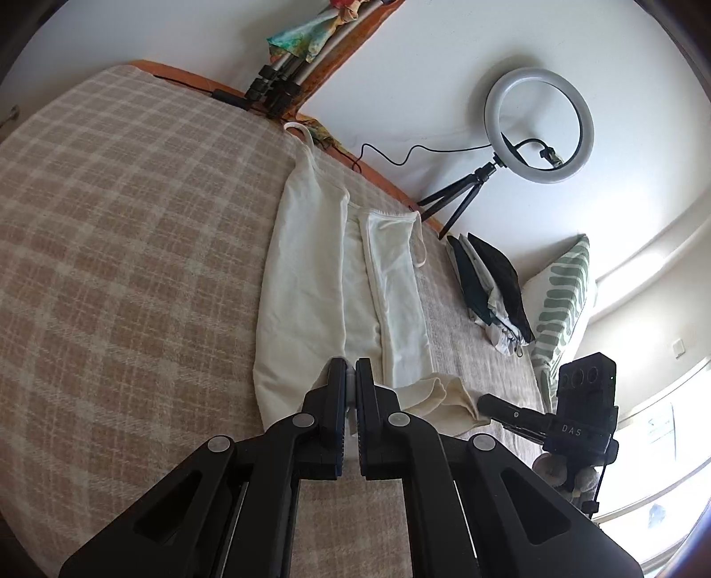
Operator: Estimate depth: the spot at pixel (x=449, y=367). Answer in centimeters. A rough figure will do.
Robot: 34cm or so.
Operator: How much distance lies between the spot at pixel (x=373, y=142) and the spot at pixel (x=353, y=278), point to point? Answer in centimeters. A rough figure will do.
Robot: My estimate is 34cm.
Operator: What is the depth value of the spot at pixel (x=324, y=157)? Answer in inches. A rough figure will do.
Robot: I'd say 16in.
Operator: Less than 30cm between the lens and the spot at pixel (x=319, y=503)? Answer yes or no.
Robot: yes
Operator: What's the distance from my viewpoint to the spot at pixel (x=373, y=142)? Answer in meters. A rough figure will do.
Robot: Close to 0.48m.
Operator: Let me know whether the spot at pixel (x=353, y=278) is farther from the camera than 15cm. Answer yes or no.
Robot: yes
